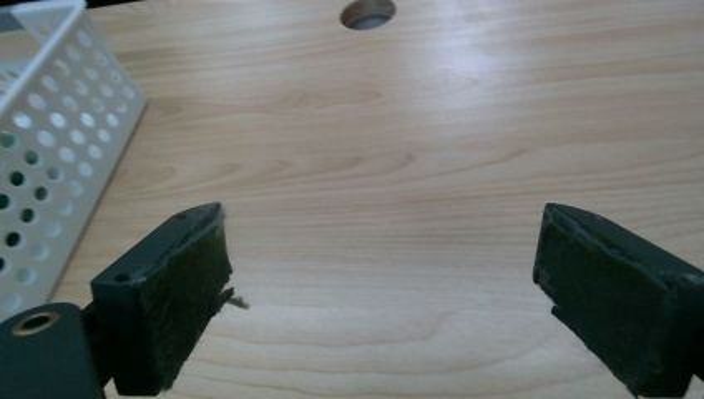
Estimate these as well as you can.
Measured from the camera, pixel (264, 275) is 8 inches away.
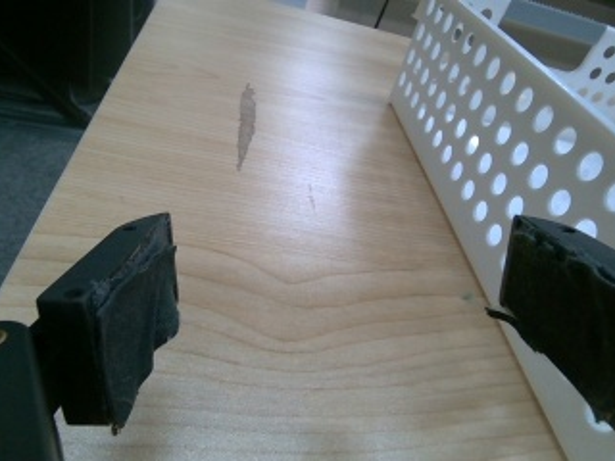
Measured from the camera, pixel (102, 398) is 3 inches away.
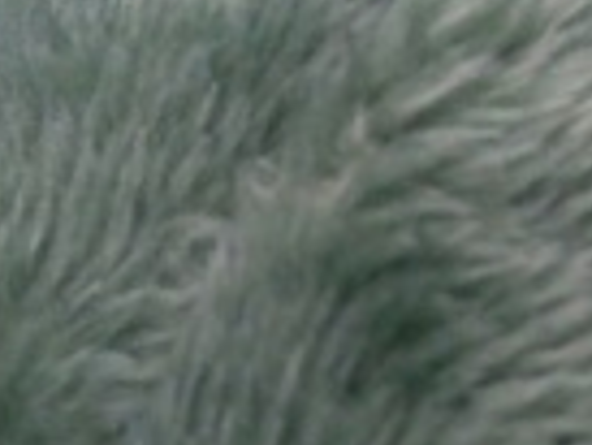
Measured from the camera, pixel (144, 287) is 3 inches away.
